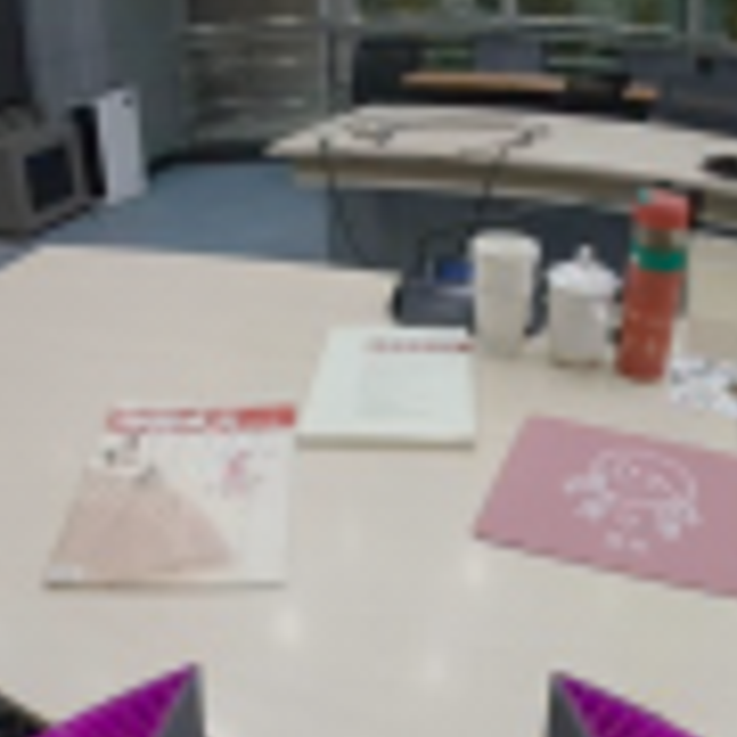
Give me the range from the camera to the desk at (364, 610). Estimated at 538 mm.
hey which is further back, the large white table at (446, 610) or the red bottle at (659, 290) The red bottle lies farther out.
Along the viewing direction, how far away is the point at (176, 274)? Around 1211 mm.
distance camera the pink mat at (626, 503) Depth: 631 mm.
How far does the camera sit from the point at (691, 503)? That's 624 mm.
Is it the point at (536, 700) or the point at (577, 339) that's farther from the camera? The point at (577, 339), by depth.
